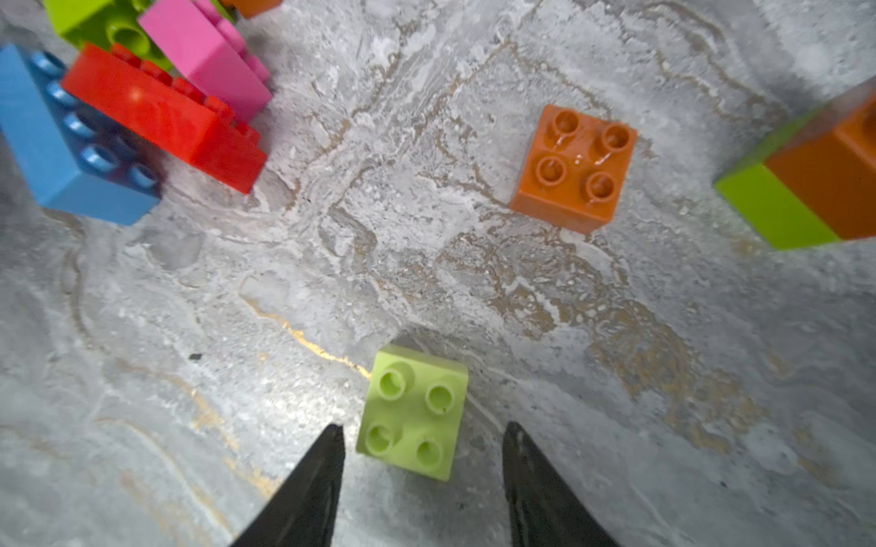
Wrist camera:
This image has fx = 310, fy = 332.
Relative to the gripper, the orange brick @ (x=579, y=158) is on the right.
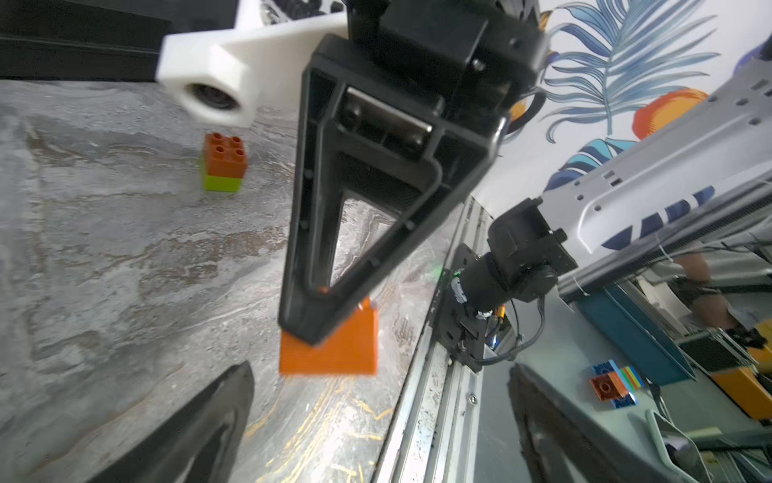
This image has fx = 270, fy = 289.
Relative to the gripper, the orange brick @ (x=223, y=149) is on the left.
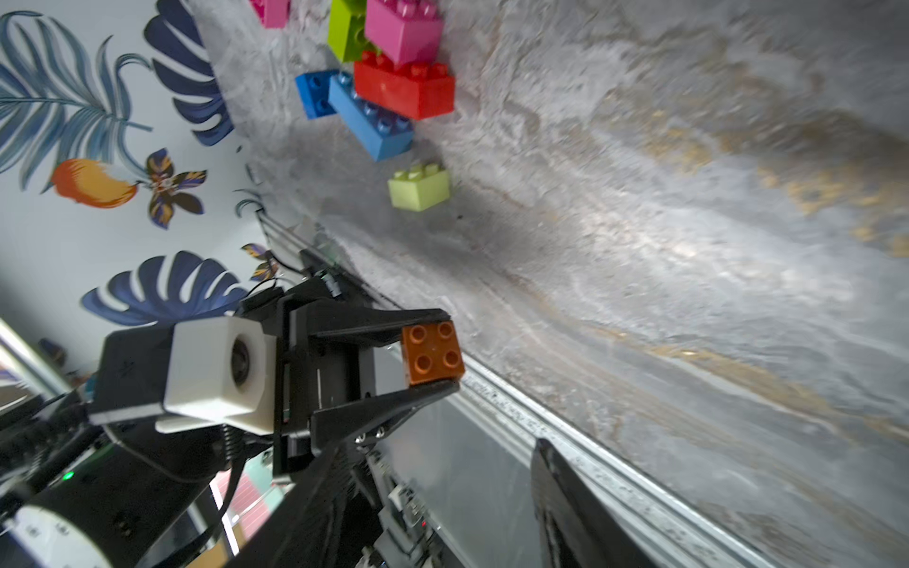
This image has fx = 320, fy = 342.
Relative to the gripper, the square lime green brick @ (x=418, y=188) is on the left.
